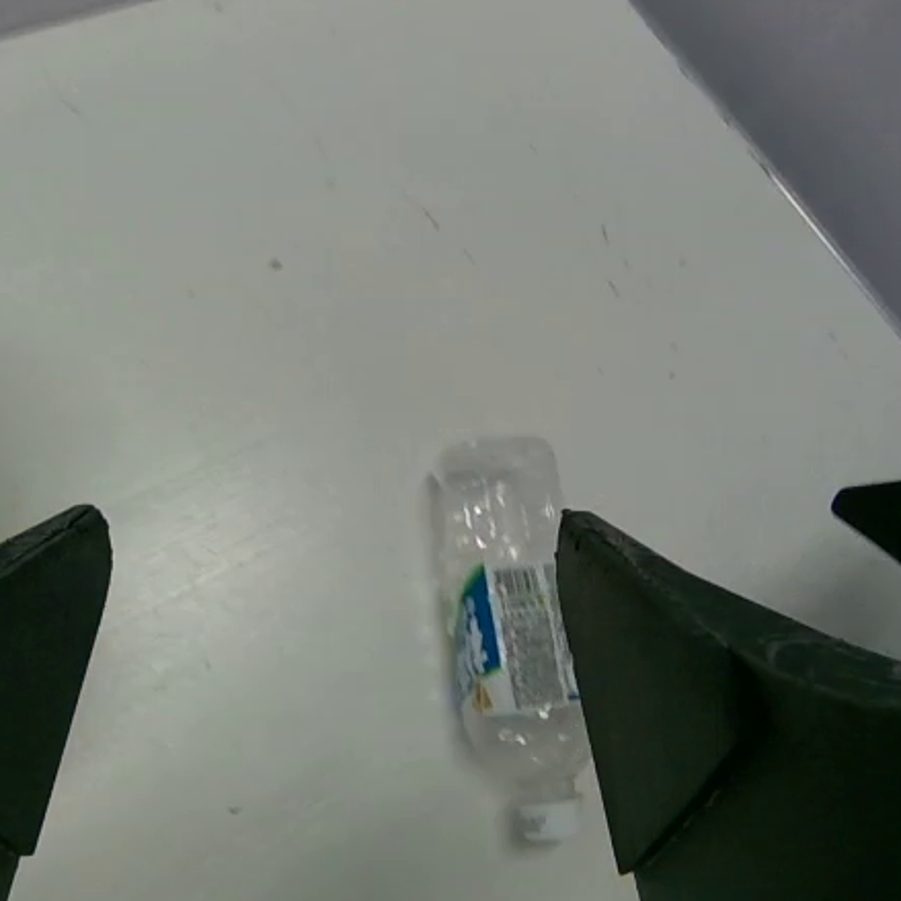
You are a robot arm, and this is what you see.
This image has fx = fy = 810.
To reach the labelled bottle located at (499, 501), the hand has to go right.
Looking down the gripper's axis, the fingertips are behind the labelled bottle located at (499, 501) by 18.7 cm.
